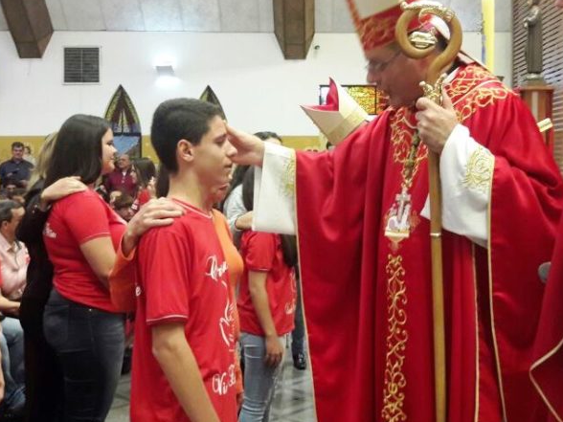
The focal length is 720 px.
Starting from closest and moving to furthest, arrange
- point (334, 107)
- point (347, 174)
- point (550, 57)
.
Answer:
1. point (347, 174)
2. point (334, 107)
3. point (550, 57)

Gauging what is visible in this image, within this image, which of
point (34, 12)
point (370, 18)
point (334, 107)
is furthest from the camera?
point (34, 12)

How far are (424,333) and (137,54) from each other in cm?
973

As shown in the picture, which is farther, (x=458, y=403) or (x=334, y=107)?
(x=334, y=107)

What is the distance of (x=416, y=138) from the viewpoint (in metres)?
1.94

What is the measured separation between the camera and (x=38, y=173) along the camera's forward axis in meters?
3.00

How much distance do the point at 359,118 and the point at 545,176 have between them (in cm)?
86

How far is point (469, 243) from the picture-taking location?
1.76m

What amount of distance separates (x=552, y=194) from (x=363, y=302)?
58cm

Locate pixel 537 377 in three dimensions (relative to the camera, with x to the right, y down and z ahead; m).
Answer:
(0.55, 0.36, 1.52)

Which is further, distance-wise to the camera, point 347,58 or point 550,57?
point 347,58

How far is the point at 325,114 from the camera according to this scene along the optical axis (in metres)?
2.47

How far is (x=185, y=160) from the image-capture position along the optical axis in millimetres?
1971

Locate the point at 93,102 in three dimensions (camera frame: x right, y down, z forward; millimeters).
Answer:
(-2821, -1627, 10910)

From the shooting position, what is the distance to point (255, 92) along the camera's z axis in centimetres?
1077

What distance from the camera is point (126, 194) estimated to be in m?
5.90

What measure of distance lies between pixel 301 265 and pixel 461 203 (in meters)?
0.55

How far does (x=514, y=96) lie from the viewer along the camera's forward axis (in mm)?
1866

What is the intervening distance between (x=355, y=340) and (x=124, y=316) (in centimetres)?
115

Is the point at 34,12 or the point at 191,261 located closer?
the point at 191,261

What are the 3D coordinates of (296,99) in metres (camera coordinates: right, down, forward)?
(0.23, -1.68, 10.77)

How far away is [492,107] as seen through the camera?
1.82 metres

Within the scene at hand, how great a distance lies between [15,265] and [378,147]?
3.09m
